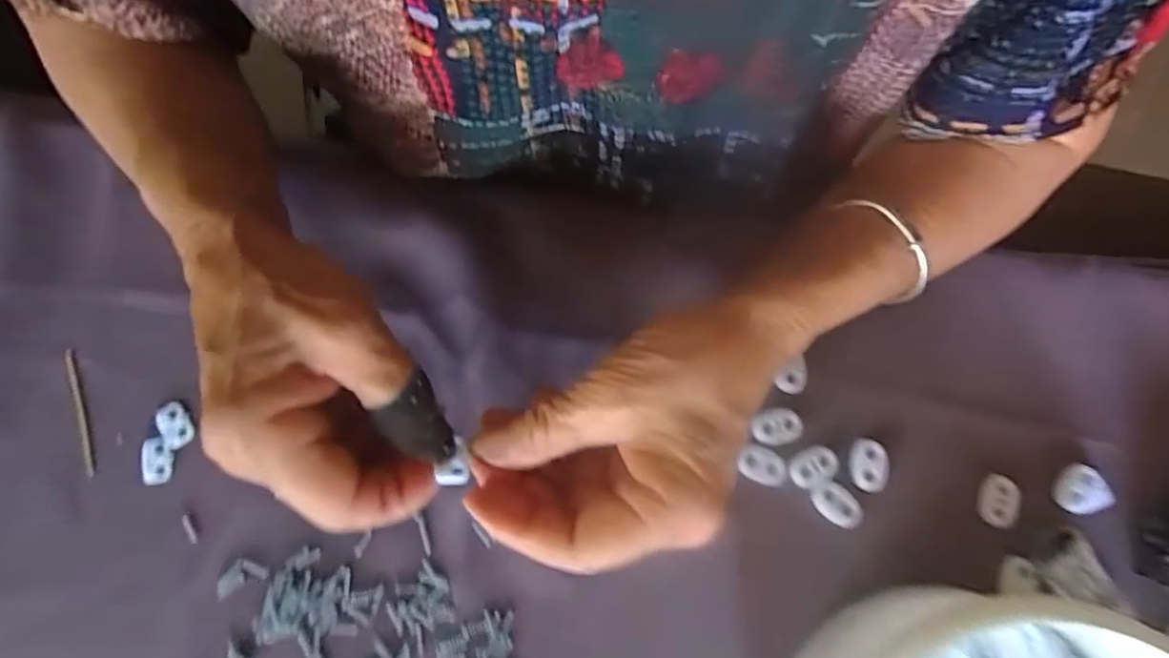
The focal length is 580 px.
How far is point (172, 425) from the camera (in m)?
0.265
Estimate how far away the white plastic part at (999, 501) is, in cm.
26.4
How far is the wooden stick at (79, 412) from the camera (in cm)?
26.7
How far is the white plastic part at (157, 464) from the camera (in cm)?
26.4
